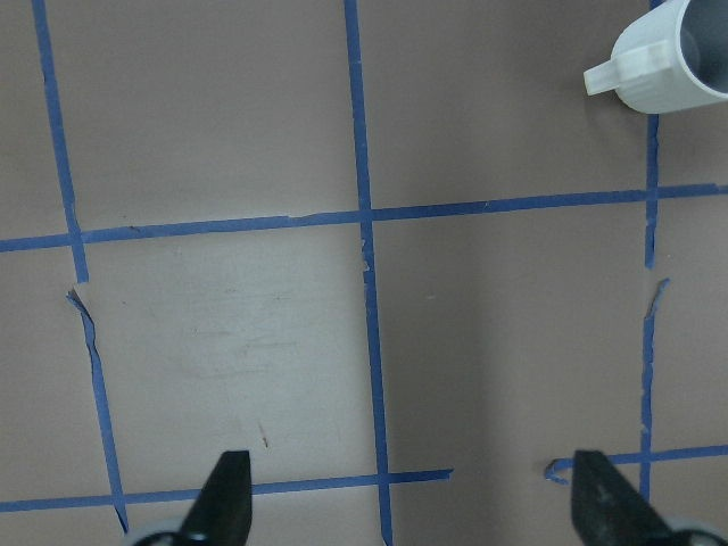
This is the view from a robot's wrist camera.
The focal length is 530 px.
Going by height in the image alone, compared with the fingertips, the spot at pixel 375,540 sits lower.
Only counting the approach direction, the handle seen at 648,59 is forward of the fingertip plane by 8.1 inches.
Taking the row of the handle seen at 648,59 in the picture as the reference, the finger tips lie below it.
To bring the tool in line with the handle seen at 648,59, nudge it right.
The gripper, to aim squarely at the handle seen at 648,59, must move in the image up.
